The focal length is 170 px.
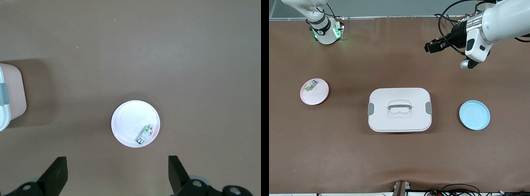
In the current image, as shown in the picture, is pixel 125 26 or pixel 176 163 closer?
pixel 176 163

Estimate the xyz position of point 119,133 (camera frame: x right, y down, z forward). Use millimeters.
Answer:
(-40, 138, 668)

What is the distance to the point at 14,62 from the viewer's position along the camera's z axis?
0.637 metres

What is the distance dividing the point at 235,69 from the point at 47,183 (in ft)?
2.301

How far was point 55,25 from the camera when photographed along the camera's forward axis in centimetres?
61.6

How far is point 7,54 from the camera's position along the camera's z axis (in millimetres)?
633

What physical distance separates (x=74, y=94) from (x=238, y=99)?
62.4 centimetres

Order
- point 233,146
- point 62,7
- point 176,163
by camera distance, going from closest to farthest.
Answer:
point 176,163 < point 62,7 < point 233,146

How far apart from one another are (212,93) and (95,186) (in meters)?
0.598

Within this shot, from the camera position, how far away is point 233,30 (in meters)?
0.612

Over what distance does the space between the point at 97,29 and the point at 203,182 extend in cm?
61.7

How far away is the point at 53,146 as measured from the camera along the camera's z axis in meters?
0.685

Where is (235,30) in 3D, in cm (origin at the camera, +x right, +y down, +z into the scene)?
(37.7, -24.4, 61.1)

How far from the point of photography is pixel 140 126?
2.177 feet

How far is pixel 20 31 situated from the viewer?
2.037ft

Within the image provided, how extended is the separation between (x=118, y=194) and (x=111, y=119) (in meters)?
0.324

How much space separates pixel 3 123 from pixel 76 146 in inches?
10.53

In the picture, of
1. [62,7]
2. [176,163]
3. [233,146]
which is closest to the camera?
[176,163]

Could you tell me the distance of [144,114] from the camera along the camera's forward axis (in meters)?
0.656

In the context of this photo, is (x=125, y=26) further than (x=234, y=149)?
No

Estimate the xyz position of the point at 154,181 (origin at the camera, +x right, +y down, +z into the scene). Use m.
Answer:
(0.099, 0.344, 0.704)

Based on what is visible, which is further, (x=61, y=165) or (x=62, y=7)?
(x=62, y=7)

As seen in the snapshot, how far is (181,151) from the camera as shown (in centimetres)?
68.2
